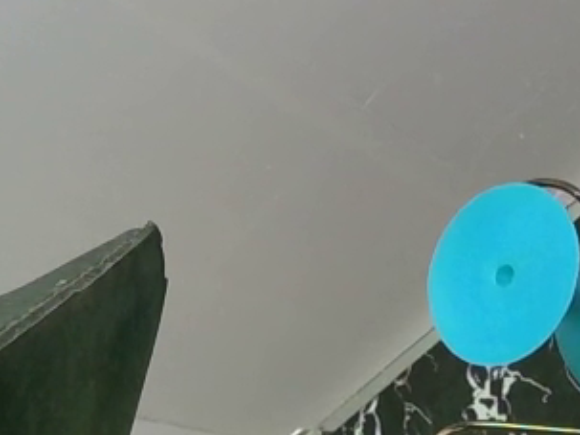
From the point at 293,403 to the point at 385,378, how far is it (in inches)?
4.33

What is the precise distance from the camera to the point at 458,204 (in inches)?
27.02

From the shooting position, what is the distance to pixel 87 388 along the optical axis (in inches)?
4.69

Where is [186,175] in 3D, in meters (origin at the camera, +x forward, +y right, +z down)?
(0.618, -0.081, -0.035)

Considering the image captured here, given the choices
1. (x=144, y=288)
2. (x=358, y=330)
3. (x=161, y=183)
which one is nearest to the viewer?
(x=144, y=288)

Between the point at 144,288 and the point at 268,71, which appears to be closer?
the point at 144,288

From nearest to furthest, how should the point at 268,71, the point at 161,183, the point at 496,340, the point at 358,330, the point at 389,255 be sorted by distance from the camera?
the point at 496,340
the point at 268,71
the point at 161,183
the point at 389,255
the point at 358,330

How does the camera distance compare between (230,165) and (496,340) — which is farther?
(230,165)

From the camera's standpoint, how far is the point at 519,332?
282 mm

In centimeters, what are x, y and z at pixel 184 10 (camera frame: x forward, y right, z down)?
(52.4, -7.2, -14.4)

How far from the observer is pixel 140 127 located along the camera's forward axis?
0.580m

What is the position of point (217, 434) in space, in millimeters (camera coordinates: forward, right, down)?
(857, -76, 234)

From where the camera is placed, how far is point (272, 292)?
0.725 m

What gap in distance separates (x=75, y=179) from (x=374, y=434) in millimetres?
404

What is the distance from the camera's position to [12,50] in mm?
523

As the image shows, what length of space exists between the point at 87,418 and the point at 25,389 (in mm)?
21

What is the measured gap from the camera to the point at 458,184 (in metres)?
0.672

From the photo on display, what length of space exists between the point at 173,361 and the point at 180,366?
12mm

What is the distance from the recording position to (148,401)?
2.616 feet

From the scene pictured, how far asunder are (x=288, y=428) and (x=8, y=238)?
1.314 feet

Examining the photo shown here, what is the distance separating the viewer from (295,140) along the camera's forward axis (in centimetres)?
61.3

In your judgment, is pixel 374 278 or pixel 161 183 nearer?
pixel 161 183

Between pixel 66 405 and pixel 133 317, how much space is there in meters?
0.027
